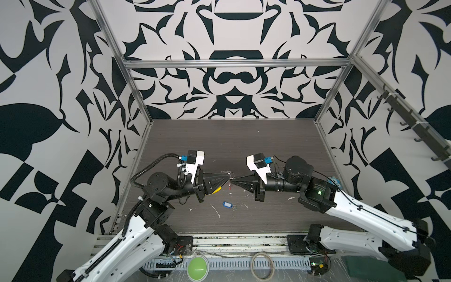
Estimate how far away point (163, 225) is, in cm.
68.3
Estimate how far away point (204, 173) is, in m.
0.536
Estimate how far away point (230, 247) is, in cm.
75.9
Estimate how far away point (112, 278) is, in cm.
48.8
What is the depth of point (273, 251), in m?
0.747
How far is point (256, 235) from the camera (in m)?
0.788
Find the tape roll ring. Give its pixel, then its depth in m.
(273, 267), 0.688 m
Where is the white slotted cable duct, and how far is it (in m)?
(277, 262), 0.721 m
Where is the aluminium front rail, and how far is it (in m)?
(219, 244), 0.762 m
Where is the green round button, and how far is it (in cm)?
(197, 268), 68.9 cm
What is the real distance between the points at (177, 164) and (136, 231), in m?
0.201
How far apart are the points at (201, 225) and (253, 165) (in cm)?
49.8
